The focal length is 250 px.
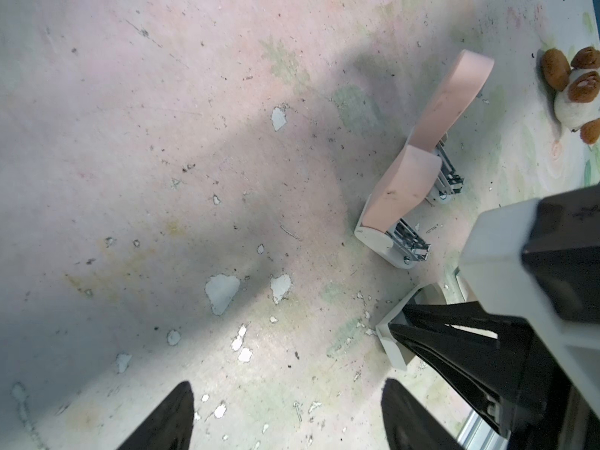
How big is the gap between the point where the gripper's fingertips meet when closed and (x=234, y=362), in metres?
0.058

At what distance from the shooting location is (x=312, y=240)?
164mm

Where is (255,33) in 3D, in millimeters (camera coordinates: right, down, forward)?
(-26, -101, 151)

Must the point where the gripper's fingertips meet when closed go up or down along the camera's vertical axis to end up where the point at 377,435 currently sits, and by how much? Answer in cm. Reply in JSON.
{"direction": "down", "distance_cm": 9.2}

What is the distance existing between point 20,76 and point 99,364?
11.8 centimetres

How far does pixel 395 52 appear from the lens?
20.5cm

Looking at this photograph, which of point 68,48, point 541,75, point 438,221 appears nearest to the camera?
point 68,48

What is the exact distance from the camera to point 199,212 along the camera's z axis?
131mm

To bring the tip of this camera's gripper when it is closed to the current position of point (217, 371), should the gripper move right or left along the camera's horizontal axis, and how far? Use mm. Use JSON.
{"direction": "left", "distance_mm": 40}

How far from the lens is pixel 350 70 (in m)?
0.184

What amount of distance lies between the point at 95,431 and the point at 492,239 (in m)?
0.182

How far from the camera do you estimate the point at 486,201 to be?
263 millimetres

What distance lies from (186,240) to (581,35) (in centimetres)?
54.4

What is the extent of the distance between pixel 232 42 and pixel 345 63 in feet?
0.256

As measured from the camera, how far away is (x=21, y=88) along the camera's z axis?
101 mm

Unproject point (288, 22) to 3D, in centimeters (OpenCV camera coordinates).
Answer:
(-0.8, -11.3, 16.2)

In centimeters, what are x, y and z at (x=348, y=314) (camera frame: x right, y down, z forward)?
(3.4, 6.0, 17.6)

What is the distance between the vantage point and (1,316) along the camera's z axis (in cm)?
9.2

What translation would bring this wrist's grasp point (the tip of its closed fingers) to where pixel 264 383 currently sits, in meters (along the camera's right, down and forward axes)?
(-0.015, 0.030, 0.054)

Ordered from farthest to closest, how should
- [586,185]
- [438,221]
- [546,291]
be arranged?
[586,185] > [438,221] > [546,291]

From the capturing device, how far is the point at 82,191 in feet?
0.353

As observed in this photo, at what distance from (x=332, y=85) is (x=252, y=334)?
0.516 feet

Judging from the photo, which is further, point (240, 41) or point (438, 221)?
point (438, 221)

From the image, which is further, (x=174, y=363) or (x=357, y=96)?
(x=357, y=96)

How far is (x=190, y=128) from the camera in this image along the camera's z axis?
5.15 inches

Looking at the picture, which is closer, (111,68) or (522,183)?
(111,68)

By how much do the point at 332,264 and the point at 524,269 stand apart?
103 mm
